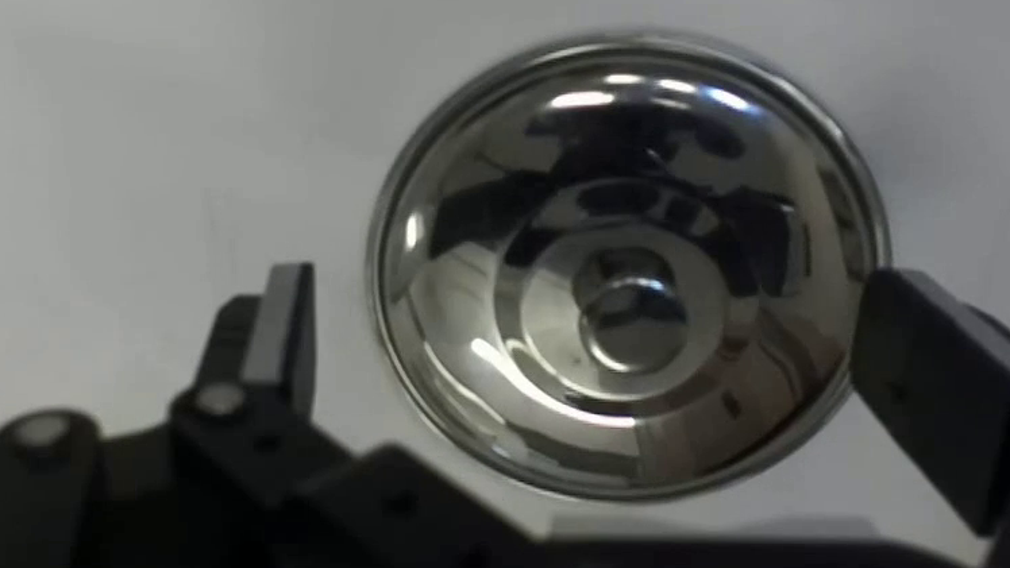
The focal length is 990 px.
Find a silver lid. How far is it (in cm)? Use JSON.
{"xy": [631, 223], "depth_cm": 17.8}
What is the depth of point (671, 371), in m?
0.183
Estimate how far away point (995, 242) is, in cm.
17.5
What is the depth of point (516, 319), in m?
0.185
